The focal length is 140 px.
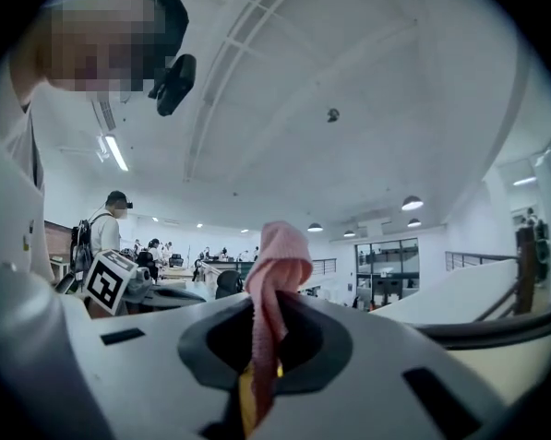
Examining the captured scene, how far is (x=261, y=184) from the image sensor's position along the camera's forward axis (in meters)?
4.118

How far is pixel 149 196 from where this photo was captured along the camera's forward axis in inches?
120.09

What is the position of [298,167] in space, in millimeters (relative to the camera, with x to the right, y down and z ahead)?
(576, -1307, 3327)

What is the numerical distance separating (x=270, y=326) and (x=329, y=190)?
4.442 metres

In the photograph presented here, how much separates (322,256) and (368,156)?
4.685 m

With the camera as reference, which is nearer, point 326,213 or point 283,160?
point 283,160

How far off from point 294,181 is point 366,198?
8.510ft

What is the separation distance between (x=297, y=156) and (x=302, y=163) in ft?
0.912

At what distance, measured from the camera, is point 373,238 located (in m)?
5.124

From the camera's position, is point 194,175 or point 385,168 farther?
point 194,175

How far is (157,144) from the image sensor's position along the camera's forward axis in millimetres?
2167

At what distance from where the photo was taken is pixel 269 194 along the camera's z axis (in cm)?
456.5

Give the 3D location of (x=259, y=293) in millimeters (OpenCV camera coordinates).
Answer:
(-11, 52, 90)

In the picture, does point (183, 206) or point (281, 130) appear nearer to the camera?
point (281, 130)

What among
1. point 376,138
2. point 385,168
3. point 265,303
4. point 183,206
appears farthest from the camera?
point 183,206

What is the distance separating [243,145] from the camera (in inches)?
106.80

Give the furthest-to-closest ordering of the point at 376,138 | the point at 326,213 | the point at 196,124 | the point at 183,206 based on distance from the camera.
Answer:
1. the point at 326,213
2. the point at 183,206
3. the point at 376,138
4. the point at 196,124

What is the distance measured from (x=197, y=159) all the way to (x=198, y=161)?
314 mm

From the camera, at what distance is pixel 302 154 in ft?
9.573

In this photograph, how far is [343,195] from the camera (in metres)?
4.242

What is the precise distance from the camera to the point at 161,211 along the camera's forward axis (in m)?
3.229

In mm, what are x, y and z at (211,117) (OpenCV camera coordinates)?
(-1106, -1803, 1994)

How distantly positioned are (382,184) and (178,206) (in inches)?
231.17
